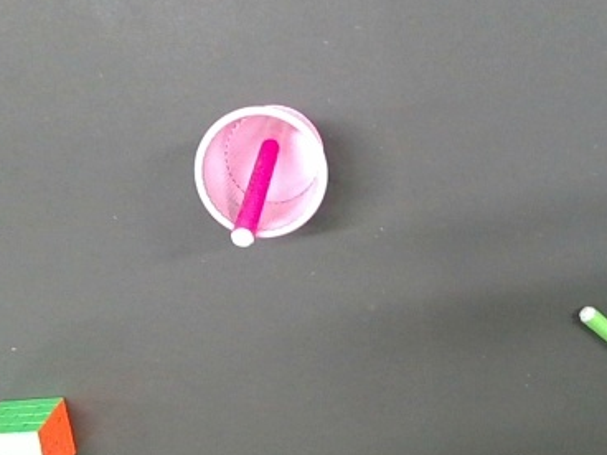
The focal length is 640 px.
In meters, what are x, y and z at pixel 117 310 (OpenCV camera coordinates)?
(-0.163, 0.074, 0.572)

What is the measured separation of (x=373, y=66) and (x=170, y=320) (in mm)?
279

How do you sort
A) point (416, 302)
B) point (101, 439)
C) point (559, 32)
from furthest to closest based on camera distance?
1. point (101, 439)
2. point (416, 302)
3. point (559, 32)

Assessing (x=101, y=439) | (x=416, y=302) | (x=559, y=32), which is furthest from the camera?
(x=101, y=439)

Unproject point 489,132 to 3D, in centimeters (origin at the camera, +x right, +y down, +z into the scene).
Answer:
(15.3, -7.8, 52.1)

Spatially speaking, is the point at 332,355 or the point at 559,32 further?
the point at 332,355

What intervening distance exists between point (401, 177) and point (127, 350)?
288 millimetres

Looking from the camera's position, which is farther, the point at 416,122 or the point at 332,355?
the point at 332,355

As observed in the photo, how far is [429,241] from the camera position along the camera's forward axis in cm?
54.5

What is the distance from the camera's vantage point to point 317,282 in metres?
0.56

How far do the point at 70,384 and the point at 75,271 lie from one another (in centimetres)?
11.0

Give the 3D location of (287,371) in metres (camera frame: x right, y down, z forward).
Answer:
(-0.014, 0.132, 0.579)

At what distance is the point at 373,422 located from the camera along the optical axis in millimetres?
588

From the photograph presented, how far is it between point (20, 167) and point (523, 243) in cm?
42.8

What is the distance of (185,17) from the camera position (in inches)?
20.16

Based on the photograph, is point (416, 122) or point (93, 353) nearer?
point (416, 122)

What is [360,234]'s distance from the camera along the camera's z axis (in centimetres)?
54.6

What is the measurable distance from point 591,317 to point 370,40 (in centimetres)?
30.4

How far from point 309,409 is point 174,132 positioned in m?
0.28

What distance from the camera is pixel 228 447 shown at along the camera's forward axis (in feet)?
1.97

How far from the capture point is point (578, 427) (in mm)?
580

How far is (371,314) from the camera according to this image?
0.56 m

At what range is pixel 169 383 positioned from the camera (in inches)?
23.10
